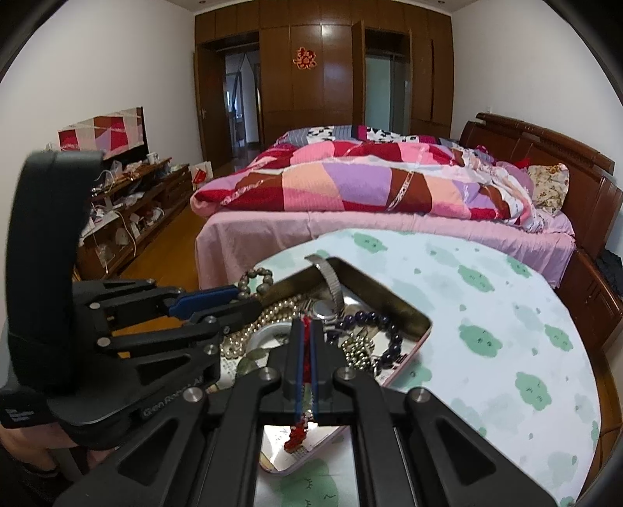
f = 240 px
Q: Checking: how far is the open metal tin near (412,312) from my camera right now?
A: About 22.4 centimetres
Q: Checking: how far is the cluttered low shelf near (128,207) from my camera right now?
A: About 132.1 centimetres
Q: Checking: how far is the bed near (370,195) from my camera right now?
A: About 80.0 centimetres
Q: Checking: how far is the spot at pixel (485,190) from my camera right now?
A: About 84.6 centimetres
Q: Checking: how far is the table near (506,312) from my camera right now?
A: About 24.6 centimetres
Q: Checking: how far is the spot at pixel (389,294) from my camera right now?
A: About 24.5 centimetres
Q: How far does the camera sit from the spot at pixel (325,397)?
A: About 7.1 centimetres
